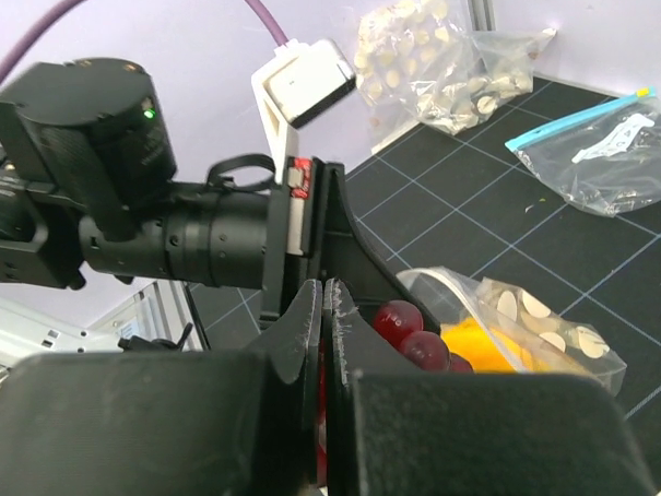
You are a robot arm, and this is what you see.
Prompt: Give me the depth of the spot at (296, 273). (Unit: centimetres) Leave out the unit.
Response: 22.4

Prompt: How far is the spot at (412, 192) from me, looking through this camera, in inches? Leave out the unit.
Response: 26.0

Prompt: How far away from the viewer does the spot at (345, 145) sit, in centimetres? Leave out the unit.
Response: 78.7

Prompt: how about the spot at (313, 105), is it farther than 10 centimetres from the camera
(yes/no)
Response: Yes.

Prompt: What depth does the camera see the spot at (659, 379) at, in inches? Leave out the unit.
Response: 14.7

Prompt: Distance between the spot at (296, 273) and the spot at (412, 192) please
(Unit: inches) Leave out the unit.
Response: 18.5

